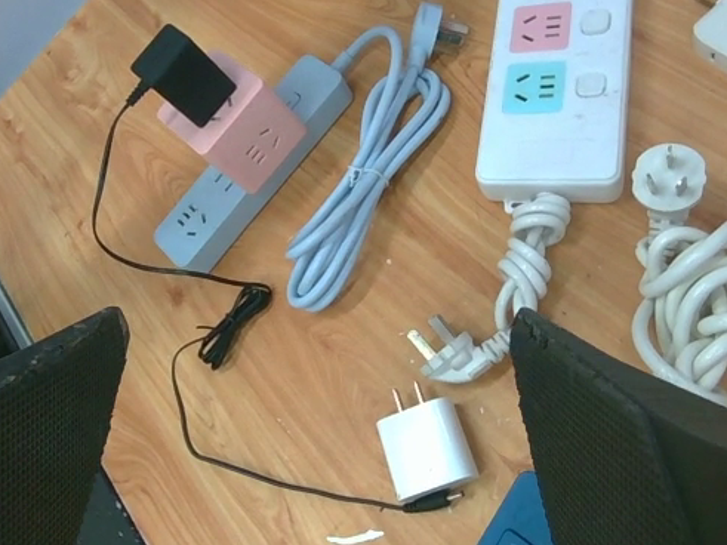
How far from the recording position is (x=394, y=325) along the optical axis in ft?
1.279

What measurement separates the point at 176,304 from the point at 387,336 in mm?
164

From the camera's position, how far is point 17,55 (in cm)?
67.0

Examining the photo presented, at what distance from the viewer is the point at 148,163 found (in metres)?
0.512

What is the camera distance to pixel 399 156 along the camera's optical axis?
39.8 cm

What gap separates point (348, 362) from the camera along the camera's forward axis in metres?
0.394

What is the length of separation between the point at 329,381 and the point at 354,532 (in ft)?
0.282

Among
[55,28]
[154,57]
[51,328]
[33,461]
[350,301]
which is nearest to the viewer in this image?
[33,461]

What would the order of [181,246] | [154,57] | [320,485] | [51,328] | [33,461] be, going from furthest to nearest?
[51,328] > [181,246] > [320,485] > [154,57] > [33,461]

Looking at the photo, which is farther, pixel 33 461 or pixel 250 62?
pixel 250 62

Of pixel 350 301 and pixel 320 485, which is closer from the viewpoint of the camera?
pixel 320 485

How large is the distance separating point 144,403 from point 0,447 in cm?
36.5

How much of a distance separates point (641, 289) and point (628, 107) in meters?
0.120

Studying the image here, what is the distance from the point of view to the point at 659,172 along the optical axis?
316 millimetres

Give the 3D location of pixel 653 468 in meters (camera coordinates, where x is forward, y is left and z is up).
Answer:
(0.084, -0.037, -0.025)

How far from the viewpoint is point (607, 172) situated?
1.107 ft

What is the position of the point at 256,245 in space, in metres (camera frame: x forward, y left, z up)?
(0.446, 0.075, 0.020)

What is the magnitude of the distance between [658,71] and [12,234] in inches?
20.54

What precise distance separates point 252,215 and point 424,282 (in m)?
0.136

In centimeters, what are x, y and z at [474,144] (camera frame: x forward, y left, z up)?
(40.7, -7.1, 8.2)

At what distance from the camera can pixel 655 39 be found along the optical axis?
0.382 m

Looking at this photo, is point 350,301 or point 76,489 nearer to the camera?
point 76,489

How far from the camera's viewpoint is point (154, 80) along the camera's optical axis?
0.338 m
